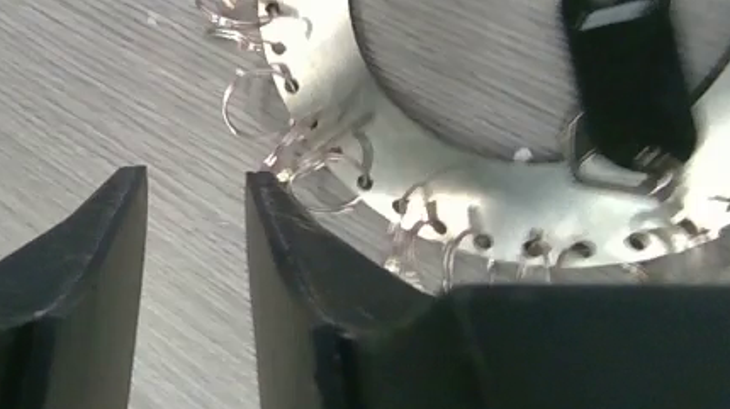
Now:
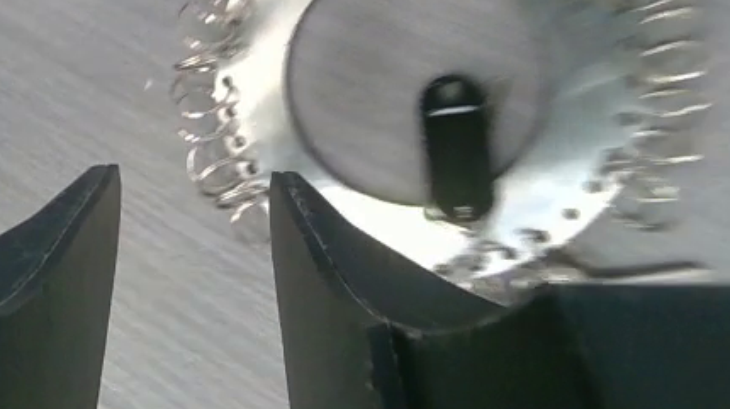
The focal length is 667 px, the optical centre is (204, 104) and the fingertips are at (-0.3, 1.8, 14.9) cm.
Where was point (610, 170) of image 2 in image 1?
out of view
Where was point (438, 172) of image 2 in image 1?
[596, 106]
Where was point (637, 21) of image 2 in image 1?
out of view
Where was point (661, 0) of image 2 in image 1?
out of view
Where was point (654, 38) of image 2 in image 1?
out of view
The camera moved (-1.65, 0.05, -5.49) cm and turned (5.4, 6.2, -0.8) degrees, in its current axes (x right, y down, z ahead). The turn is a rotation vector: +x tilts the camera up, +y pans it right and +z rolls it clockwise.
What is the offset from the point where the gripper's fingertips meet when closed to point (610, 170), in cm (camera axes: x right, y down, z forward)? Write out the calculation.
In image 1: out of view, so can't triangulate
Depth by eye ≈ 20.3 cm
Right of the camera = (x − centre x) × depth / focal length = (610 − 204) × 20.3 / 667 = 12.4 cm
Down from the camera = (y − centre y) × depth / focal length = (170 − 104) × 20.3 / 667 = 2.0 cm
From the fingertips = (right, down, depth) − fingertips = (12.4, 2.0, 20.3) − (-0.3, 1.8, 14.9) = (12.7, 0.2, 5.4) cm
Between the fingers? no
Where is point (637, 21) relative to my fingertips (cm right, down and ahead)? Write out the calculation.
In image 1: out of view, so can't triangulate
Depth by eye ≈ 19.6 cm
Right of the camera ≈ 12.9 cm
Down from the camera ≈ -2.5 cm
From the fingertips = (right, down, depth) − fingertips = (12.9, -2.5, 19.6) − (-0.3, 1.8, 14.9) = (13.2, -4.3, 4.7) cm
Between the fingers? no
